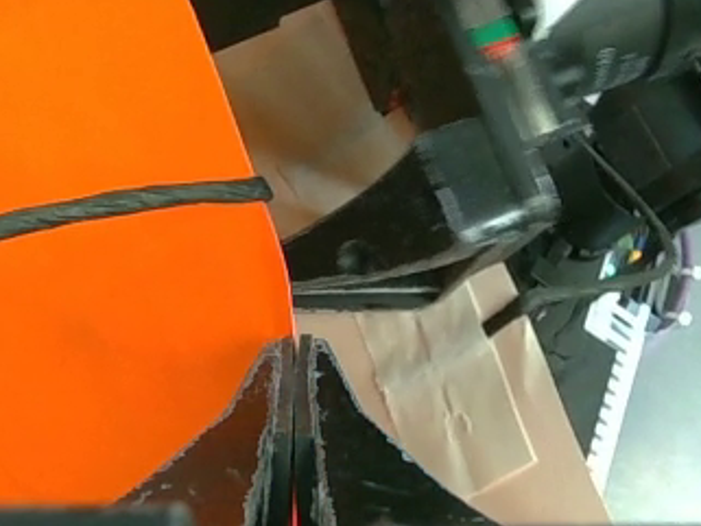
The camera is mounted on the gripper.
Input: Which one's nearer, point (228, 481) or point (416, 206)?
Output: point (228, 481)
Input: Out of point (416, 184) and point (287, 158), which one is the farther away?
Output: point (287, 158)
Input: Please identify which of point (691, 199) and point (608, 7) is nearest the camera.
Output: point (608, 7)
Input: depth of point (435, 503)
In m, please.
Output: 0.082
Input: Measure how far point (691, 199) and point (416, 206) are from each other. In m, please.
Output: 0.345
